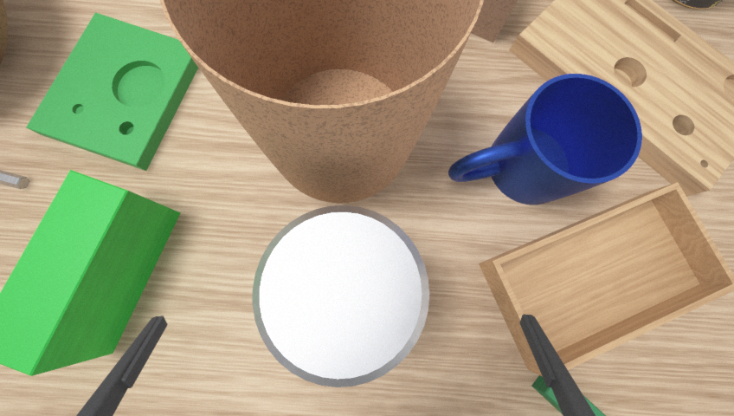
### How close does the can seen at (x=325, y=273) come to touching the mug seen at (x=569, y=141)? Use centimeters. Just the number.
6.3

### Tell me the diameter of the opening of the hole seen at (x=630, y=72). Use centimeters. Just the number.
2.6

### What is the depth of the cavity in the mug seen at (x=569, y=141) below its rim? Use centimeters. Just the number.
6.5

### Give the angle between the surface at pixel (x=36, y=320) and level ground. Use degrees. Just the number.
0

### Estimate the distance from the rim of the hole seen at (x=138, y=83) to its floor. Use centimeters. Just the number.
0.7

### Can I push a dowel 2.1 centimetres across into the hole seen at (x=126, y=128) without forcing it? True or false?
false

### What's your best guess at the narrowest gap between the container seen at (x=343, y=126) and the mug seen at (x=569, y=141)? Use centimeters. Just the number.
2.7

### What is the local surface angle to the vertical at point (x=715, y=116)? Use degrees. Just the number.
90

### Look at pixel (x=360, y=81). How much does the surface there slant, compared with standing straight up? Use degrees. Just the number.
90

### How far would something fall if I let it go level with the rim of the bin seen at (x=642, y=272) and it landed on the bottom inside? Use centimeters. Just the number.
2.3

